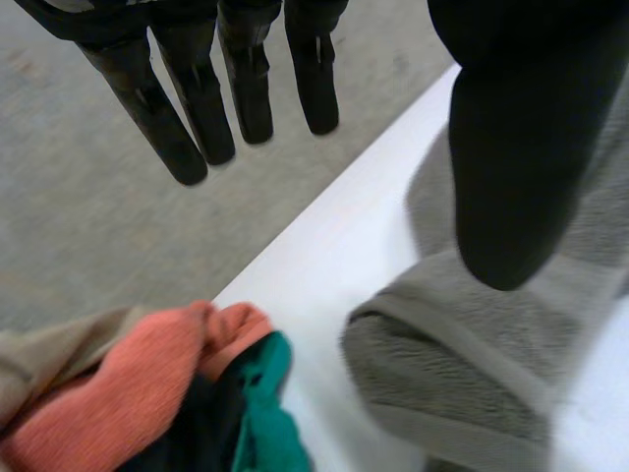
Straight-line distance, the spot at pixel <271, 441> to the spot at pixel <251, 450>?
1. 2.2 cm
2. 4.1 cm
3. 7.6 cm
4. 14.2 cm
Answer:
1
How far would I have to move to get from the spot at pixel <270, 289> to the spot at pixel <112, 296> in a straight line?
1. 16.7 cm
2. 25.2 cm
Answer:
2
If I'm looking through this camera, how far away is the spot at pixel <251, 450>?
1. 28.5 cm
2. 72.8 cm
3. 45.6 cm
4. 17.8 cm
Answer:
1
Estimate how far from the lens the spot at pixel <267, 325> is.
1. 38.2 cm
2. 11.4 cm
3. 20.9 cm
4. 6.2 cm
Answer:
1
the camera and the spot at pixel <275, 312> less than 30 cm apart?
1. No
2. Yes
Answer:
1
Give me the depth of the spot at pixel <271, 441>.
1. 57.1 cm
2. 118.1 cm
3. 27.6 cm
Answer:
3
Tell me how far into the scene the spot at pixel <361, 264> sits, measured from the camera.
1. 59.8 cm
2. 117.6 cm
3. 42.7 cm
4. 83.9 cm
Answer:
3
